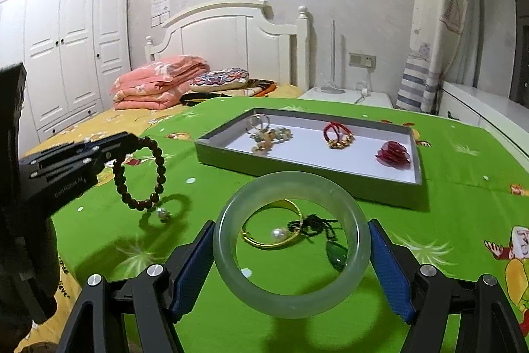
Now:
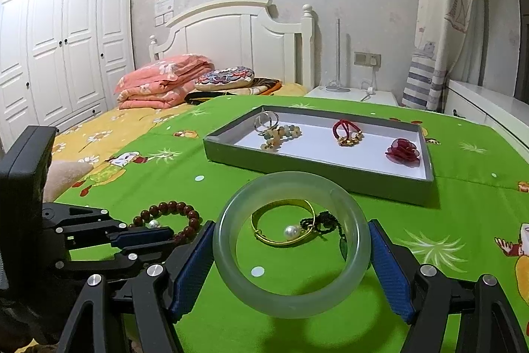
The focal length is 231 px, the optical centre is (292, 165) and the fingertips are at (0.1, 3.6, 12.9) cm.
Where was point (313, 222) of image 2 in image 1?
[301, 225]
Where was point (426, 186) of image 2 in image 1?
[416, 189]
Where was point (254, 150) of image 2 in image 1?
[245, 153]
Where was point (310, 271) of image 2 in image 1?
[302, 272]
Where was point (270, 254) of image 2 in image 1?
[258, 256]
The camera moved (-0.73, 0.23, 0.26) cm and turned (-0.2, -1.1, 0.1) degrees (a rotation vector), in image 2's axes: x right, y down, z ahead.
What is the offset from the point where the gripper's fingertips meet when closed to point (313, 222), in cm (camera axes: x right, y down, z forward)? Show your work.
In image 1: (301, 225)
Lens distortion: small
Without the rotation = (301, 225) rotated by (0.2, 1.1, -0.1) degrees = (306, 224)
Shift in x = 306 - 313 = -7 px, too small to triangulate
Depth by eye: about 19.8 cm
Right of the camera = (x - centre x) * depth / focal length = (313 - 292) * 19.8 / 231 = 1.8 cm
Down from the camera = (y - centre y) * depth / focal length = (222 - 165) * 19.8 / 231 = 4.9 cm
From the fingertips = (right, down, depth) - fingertips = (1.8, 4.9, 19.8) - (0.1, 3.6, 12.9) = (1.7, 1.3, 6.9) cm
Between the fingers? no
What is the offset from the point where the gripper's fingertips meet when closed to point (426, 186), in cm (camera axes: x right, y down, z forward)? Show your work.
In image 1: (416, 189)
Lens distortion: too large to triangulate
Depth by eye: about 20.2 cm
Right of the camera: about 13.4 cm
Down from the camera: about 2.1 cm
From the fingertips = (right, down, depth) - fingertips = (13.4, 2.1, 20.2) - (0.1, 3.6, 12.9) = (13.3, -1.5, 7.3) cm
Between the fingers? no
